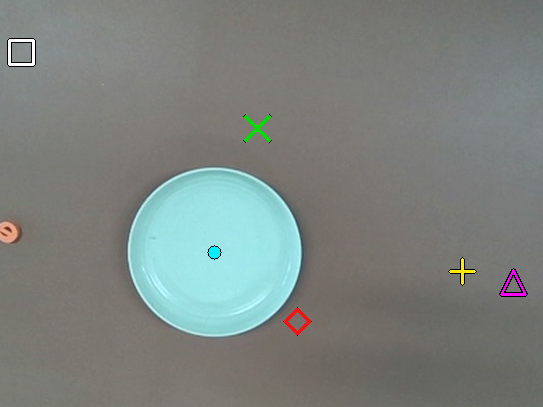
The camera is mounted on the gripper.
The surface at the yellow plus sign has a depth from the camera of 0.63 metres.
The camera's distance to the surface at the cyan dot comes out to 0.60 metres.
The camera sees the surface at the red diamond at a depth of 0.63 metres.
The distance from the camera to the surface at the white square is 0.57 metres.
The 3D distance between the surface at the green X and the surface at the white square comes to 0.28 metres.
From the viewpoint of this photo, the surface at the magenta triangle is 0.64 metres away.
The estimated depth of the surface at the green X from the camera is 0.59 metres.
